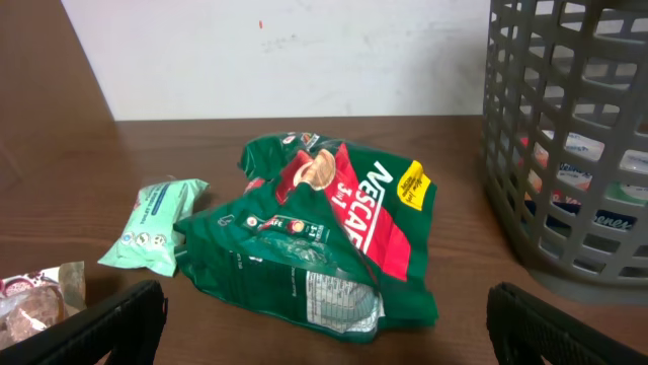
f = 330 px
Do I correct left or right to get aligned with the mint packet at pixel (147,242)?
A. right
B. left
B
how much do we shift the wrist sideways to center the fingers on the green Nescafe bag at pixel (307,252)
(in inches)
0.5 in to the left
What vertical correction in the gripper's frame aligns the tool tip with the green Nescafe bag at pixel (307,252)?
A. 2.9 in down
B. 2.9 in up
A
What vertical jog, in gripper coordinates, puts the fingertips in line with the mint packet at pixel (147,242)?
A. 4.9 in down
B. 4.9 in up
A
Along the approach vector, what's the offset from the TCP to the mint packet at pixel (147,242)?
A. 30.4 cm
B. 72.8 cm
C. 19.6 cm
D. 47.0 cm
C
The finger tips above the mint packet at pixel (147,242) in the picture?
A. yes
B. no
B
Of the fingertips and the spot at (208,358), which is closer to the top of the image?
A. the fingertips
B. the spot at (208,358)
A
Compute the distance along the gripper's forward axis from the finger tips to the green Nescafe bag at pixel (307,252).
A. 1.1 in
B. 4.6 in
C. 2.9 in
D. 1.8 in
B
